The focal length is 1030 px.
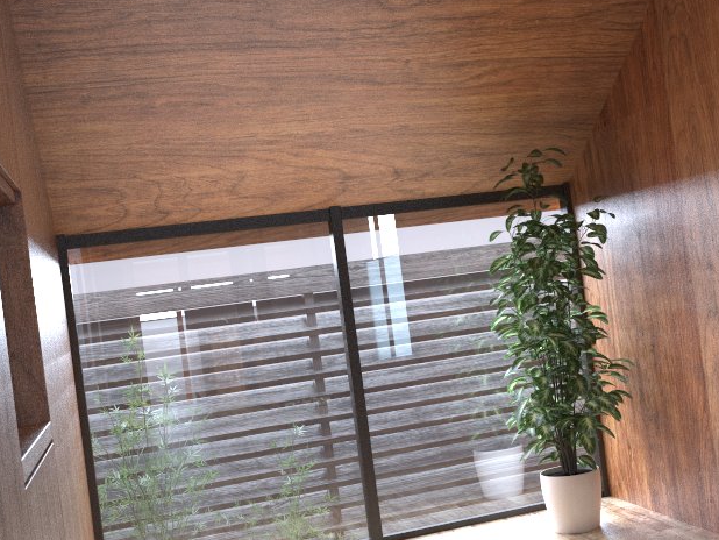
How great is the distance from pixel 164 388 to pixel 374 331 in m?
0.96

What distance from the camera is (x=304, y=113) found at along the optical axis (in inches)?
165

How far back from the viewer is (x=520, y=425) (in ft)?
14.7

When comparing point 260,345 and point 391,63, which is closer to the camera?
point 391,63

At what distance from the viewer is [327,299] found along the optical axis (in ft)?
15.6

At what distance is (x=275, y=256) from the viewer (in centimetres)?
472

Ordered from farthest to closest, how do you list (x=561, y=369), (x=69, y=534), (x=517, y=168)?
(x=517, y=168) → (x=561, y=369) → (x=69, y=534)

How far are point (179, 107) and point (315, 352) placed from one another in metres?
1.32

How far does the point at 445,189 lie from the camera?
4.84m

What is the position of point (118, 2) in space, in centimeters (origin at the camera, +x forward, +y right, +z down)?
(353, -80, -89)

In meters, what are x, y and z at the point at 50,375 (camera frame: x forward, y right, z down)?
(3.16, -0.91, 0.31)

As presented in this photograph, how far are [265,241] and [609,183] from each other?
1.58 metres

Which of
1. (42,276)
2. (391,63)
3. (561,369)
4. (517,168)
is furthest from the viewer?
(517,168)

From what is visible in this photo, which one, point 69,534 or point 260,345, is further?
point 260,345

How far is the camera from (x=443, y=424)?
486 cm

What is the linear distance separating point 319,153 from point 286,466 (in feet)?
4.63

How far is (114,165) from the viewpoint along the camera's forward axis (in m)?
4.21

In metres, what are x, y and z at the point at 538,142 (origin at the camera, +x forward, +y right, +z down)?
(4.69, 0.82, -0.59)

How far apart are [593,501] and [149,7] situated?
2.68 m

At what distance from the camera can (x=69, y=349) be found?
14.3 ft

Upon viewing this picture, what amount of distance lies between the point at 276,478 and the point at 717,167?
92.3 inches

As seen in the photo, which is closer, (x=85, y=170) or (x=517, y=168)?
(x=85, y=170)

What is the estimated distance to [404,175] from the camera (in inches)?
184
